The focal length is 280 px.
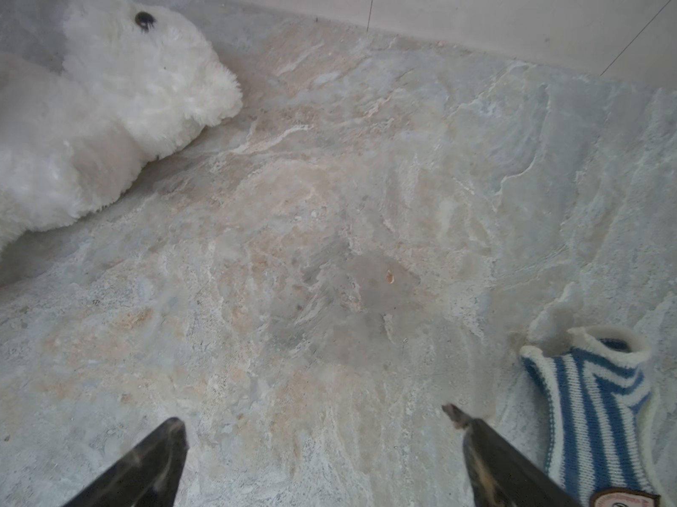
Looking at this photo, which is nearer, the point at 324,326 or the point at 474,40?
the point at 324,326

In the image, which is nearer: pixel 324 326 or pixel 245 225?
pixel 324 326

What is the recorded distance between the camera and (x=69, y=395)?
206mm

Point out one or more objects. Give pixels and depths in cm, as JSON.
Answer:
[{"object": "teddy bear", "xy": [59, 131], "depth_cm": 20.3}, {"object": "blue-and-white striped shirt", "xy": [595, 408], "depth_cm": 22.7}]

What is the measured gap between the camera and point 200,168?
0.958 ft

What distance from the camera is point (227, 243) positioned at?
10.41 inches

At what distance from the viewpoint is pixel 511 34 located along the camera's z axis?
15.34 inches

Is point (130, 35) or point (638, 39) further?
point (638, 39)

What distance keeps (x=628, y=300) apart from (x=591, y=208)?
8.9cm

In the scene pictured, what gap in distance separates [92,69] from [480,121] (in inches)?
14.82

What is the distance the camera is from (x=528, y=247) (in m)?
0.291

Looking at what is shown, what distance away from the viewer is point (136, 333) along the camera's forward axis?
0.746 feet

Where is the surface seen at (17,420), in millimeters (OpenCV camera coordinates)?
(-251, 121, 196)

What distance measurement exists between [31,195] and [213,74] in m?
0.165

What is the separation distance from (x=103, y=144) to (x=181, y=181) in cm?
7.3

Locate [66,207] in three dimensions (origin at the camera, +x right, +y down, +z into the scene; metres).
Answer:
(-0.206, -0.033, 0.205)

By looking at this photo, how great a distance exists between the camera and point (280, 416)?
216 millimetres

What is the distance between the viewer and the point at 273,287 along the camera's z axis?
0.253 metres
